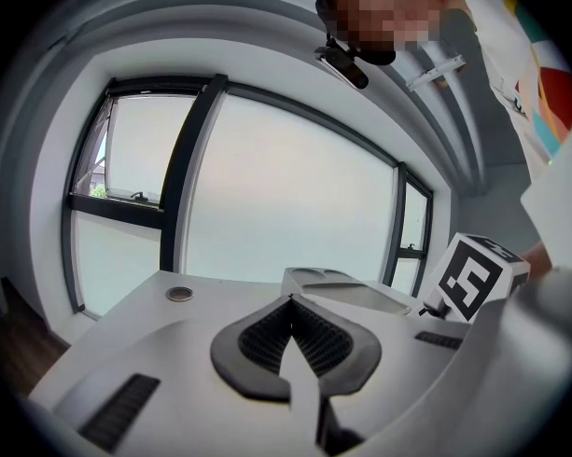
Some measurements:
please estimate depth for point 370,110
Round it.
64 centimetres, roughly.
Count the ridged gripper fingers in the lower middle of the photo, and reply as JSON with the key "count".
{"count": 2}
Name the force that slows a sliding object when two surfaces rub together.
Friction
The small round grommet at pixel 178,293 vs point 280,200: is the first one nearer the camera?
Yes.
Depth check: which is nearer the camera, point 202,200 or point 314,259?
Point 202,200, I think.
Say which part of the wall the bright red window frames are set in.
The window frames are black, not red.
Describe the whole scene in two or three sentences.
A wide fisheye view shows a gripper in front of a bank of windows with frosted or covered panes in a pale room. A white block with a black-and-white square marker is at the right, and part of a person with a blurred face is at the top. Colourful patches show at the upper right.
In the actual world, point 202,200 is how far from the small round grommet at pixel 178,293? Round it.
Approximately 54 centimetres.
